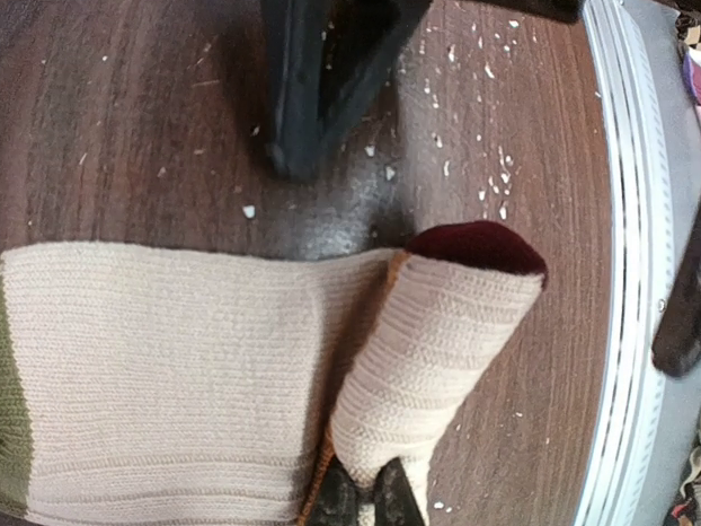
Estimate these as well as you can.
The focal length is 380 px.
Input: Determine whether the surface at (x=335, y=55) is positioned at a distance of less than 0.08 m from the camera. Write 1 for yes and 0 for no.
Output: 0
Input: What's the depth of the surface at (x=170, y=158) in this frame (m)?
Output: 0.086 m.
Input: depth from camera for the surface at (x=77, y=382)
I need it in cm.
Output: 7.0 cm.
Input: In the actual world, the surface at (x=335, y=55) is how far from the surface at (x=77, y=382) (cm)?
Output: 10.9 cm.
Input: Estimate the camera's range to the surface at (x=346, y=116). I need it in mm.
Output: 95 mm.
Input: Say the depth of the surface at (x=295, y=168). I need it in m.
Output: 0.087 m.
